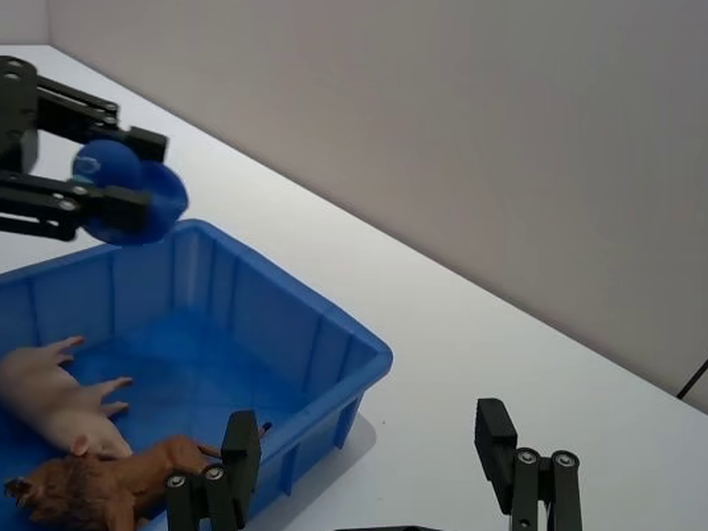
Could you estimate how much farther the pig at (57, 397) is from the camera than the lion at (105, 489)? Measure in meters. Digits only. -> 0.036
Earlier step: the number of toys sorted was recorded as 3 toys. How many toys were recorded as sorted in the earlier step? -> The earlier step recorded 3 toys as sorted.
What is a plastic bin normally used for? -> It is normally used for storing or carrying items.
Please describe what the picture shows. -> The picture shows a blue plastic bin containing toy animals on a white surface, with a black robotic gripper holding a blue object above it and another black gripper in the foreground.
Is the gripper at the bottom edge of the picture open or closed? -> It is open.
